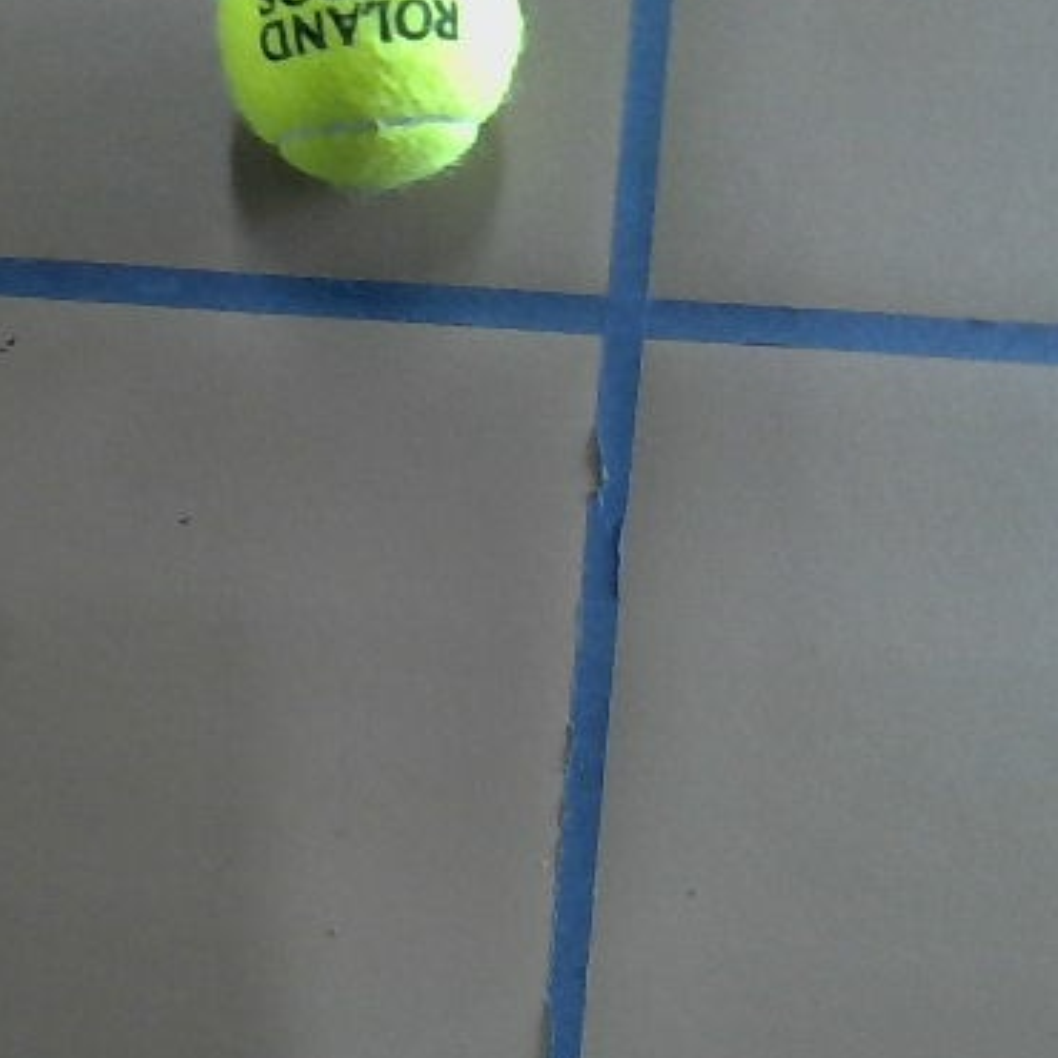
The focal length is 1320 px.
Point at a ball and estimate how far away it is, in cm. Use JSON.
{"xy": [370, 81], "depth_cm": 28.4}
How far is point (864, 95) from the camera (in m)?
0.34
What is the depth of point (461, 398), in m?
0.34
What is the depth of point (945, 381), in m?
0.34
